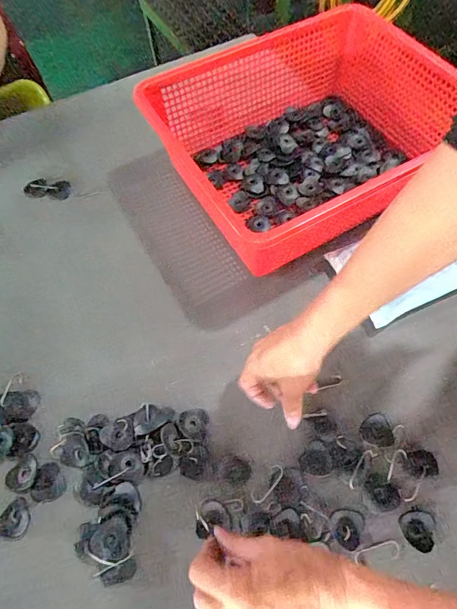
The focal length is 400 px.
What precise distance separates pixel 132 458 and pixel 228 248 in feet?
0.962

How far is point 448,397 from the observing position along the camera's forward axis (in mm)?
449

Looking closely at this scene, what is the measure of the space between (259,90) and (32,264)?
43.0 centimetres

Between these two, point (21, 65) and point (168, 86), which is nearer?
point (168, 86)

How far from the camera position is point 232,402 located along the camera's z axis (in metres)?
0.445

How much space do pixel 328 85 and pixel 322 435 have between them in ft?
1.836

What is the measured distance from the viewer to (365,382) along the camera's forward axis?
0.451 metres

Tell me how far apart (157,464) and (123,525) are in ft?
0.208

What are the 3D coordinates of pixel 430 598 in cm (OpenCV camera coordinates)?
(12.1, 17.7, 23.8)

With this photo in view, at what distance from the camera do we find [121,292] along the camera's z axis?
1.724ft

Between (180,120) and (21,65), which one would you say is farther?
(21,65)

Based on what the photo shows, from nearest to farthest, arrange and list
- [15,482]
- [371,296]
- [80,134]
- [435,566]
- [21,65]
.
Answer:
[371,296], [435,566], [15,482], [80,134], [21,65]

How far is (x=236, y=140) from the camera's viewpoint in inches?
25.13

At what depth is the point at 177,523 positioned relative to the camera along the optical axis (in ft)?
1.285

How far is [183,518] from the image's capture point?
39.3cm

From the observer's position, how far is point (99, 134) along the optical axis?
2.110 ft

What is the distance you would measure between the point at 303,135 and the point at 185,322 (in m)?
0.371

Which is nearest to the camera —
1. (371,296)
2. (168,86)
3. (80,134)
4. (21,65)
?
(371,296)

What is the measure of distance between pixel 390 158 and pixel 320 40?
0.212m

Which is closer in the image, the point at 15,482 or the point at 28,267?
the point at 15,482

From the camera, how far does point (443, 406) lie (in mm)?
444

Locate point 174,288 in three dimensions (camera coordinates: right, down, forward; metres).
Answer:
(-0.072, -0.021, 0.524)

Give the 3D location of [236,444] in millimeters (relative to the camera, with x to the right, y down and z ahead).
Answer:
(8, 150, 425)
